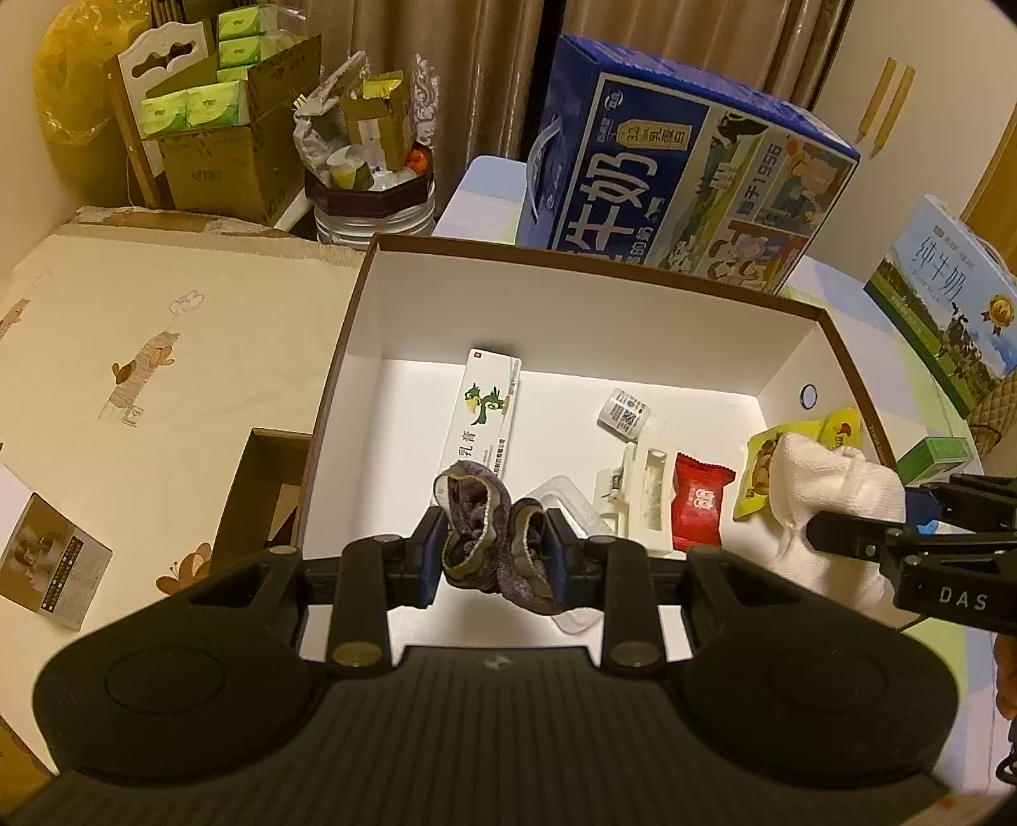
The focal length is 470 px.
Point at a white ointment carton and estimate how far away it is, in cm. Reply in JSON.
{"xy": [485, 413], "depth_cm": 31.1}
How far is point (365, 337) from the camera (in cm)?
27.3
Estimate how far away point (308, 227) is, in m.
1.041
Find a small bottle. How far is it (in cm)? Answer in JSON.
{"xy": [627, 413], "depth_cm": 33.1}
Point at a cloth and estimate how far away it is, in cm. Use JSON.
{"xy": [833, 502], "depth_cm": 17.1}
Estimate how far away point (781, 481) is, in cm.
20.0
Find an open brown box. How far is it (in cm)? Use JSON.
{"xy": [592, 264], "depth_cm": 28.5}
